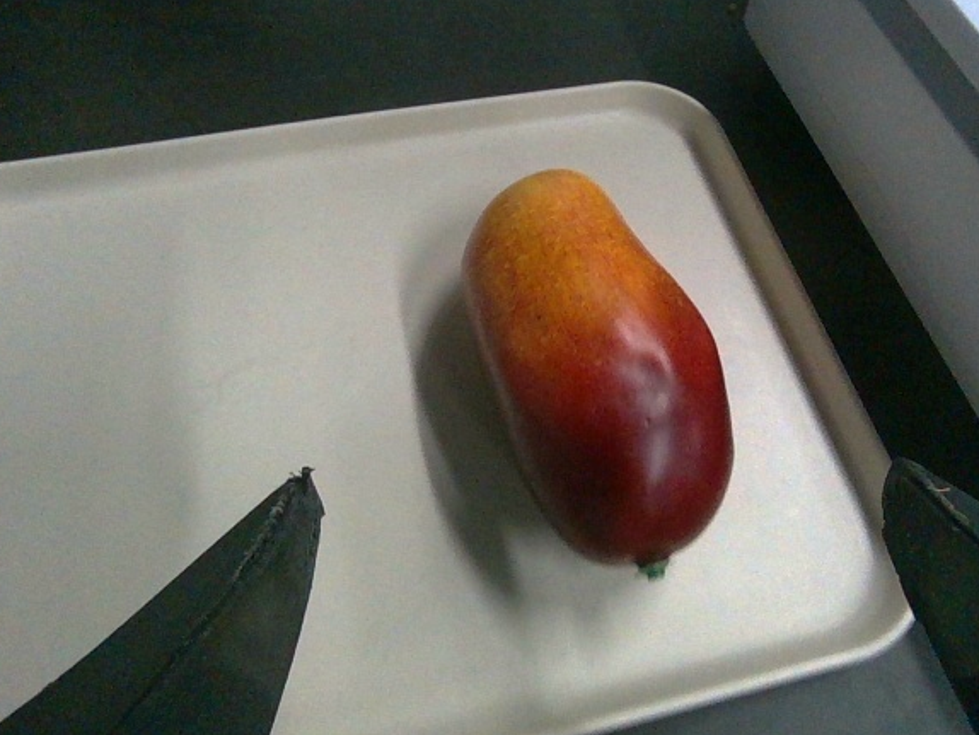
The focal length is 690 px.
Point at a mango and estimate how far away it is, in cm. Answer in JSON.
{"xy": [596, 362], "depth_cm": 16.0}
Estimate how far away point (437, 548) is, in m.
0.19
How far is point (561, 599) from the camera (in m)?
0.19
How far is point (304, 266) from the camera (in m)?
0.24
